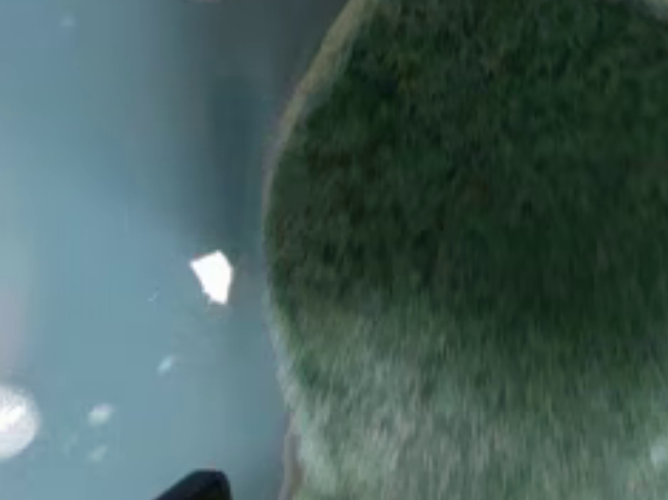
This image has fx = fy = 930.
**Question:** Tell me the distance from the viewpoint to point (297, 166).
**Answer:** about 0.095 metres

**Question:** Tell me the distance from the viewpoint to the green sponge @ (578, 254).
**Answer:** about 0.093 metres

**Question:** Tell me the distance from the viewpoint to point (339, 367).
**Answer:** about 0.101 metres

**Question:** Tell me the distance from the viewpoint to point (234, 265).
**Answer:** about 0.121 metres

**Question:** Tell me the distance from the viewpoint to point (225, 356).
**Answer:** about 0.126 metres

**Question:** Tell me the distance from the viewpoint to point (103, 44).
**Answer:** about 0.113 metres

